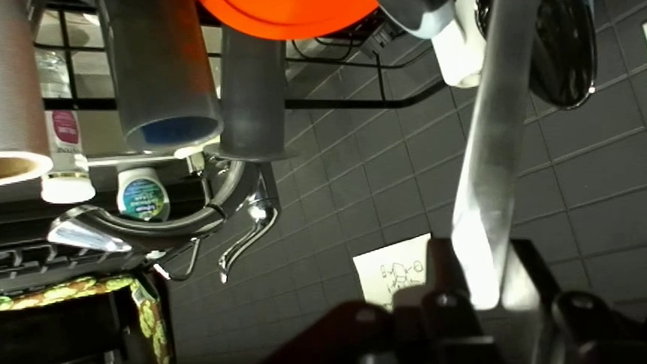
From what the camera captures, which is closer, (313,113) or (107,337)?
(313,113)

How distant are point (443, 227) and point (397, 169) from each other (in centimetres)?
10.7

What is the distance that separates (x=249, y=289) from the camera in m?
1.16

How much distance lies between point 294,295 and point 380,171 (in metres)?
0.35

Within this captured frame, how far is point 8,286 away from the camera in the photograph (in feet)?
4.59

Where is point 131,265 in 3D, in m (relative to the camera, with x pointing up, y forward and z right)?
(-0.241, 1.623, -0.540)

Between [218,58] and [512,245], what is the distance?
395mm

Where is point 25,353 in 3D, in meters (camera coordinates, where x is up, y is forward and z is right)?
(-0.565, 1.890, -0.966)

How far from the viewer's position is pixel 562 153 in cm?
51.0

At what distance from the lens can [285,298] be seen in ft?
3.37

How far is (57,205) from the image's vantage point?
1098mm

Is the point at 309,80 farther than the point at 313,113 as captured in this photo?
No

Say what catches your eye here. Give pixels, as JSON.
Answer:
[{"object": "flat utensil", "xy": [500, 103]}]

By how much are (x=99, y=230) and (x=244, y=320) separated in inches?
24.46

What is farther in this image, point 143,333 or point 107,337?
point 107,337

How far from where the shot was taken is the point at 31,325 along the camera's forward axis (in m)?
1.93

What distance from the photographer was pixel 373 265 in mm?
785

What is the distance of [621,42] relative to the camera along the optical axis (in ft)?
1.48
